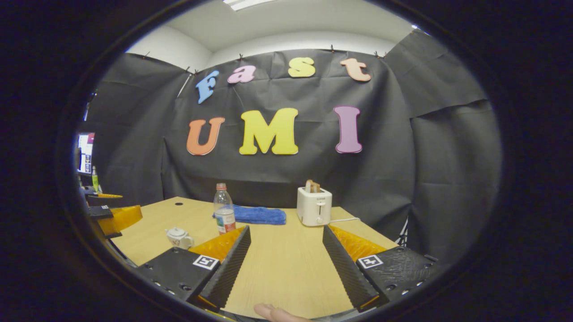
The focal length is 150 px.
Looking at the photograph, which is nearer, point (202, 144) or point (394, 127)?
point (394, 127)

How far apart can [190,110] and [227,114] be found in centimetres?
36.5

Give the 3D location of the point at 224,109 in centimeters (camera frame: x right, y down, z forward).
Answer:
(-40.1, -49.9, 84.5)

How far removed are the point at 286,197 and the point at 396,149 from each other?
712mm

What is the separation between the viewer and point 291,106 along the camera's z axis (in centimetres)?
77.7

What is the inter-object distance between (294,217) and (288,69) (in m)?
1.040

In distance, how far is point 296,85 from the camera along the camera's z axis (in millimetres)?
757

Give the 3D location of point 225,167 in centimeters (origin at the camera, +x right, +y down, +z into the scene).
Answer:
(-35.2, -5.4, 84.7)

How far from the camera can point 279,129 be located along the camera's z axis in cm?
79.7

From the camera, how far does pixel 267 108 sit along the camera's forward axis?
79.6cm

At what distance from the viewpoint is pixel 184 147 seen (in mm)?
856

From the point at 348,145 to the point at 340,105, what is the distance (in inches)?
10.58

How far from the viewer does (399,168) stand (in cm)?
64.5

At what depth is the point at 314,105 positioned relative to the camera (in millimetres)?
751

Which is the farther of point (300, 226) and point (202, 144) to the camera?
point (202, 144)

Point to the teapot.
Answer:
[179, 237]

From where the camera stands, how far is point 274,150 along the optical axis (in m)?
0.811
